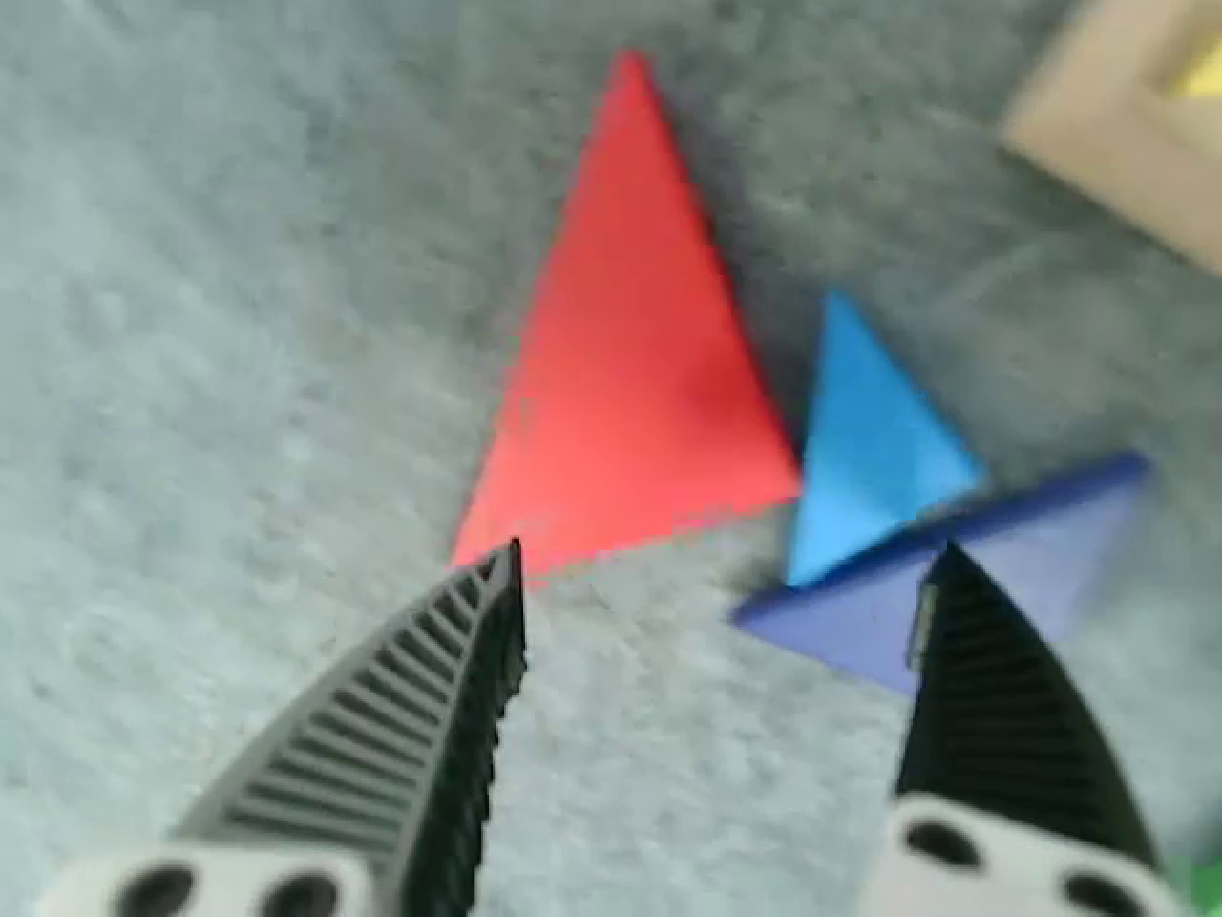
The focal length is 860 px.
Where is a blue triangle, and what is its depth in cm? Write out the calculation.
Position in the image: (869, 449)
Edges: (805, 437), (977, 462)
Apparent size = √((977 - 805)² + (462 - 437)²) = 174 px
Physical size ≈ 2.6 cm
Distance = focal length × physical size / apparent size = 860 × 2.6 / 174 = 12.9 cm
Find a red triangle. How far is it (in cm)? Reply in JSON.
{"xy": [631, 383], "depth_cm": 14.4}
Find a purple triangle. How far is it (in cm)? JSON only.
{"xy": [1041, 541], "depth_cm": 13.7}
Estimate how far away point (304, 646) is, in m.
0.193
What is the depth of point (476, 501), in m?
0.161
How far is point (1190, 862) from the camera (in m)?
0.156
